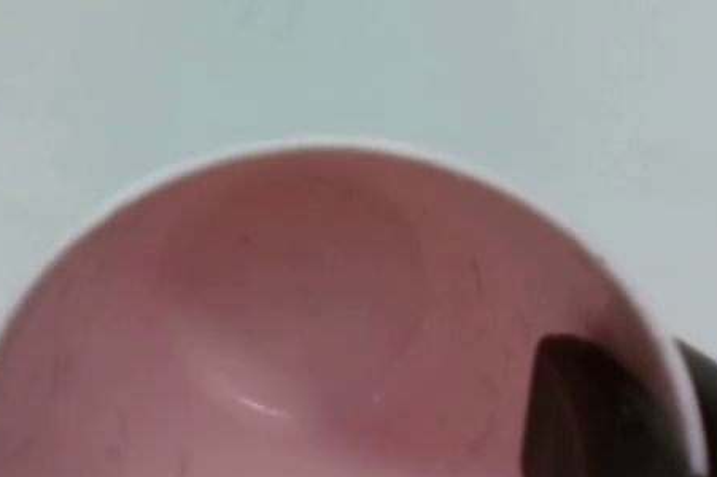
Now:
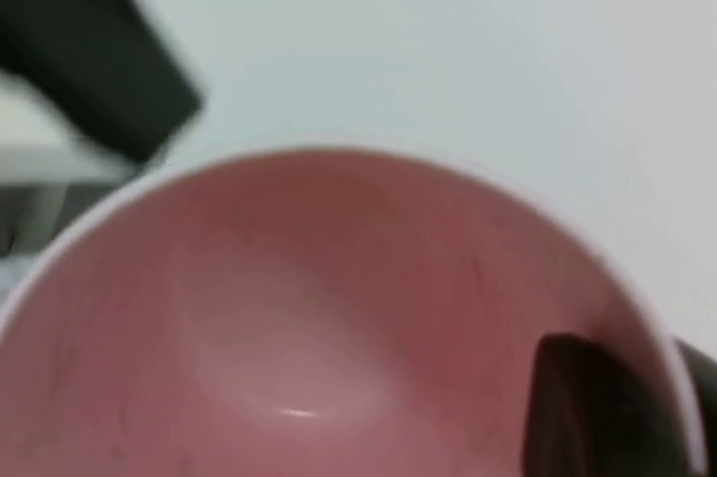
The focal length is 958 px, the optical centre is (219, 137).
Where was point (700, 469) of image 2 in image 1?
on the gripper
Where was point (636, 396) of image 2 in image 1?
on the gripper
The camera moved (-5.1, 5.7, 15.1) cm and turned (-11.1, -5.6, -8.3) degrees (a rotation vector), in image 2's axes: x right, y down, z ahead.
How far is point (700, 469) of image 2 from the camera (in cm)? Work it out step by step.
Match in image 1: it moves with the camera, so can't triangulate
Estimated depth: about 8.7 cm
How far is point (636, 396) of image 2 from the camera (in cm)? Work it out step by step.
Match in image 1: it moves with the camera, so can't triangulate
Estimated depth: about 9.6 cm
